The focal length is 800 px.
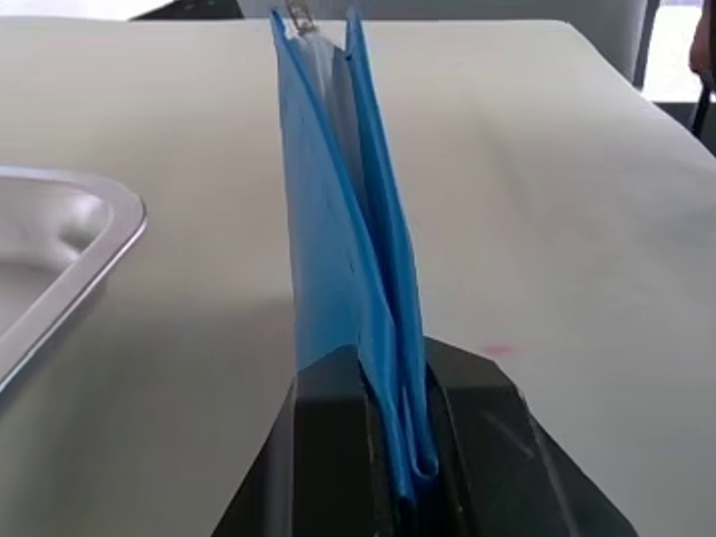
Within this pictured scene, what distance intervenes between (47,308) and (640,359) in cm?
16.7

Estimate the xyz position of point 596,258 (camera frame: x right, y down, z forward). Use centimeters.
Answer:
(8.5, -0.3, 28.8)

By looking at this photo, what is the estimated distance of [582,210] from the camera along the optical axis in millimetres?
326

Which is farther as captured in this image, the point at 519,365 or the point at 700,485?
the point at 519,365

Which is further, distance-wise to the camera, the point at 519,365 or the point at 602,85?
the point at 602,85

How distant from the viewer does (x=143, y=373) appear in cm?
21.6

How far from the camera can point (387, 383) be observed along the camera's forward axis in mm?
76

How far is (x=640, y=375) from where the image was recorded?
22.5cm

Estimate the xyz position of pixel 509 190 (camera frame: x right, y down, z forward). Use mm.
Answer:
(65, -33, 345)

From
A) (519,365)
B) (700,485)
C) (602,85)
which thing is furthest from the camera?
(602,85)

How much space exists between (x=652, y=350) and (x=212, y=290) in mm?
136

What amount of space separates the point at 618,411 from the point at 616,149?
0.21 metres

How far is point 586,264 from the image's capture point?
11.22 inches

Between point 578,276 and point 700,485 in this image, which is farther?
point 578,276

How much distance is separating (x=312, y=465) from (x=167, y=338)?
0.572 ft

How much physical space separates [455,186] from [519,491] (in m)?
0.29

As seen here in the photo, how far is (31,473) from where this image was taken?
18.0cm

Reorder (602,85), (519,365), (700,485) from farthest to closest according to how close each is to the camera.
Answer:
(602,85)
(519,365)
(700,485)

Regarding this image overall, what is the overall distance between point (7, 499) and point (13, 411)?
0.03 metres

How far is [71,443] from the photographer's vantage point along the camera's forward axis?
190 millimetres

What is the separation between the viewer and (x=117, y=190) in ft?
0.89

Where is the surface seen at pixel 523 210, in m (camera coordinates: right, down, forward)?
(0.067, -0.023, 0.326)

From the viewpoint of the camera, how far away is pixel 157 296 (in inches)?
9.95
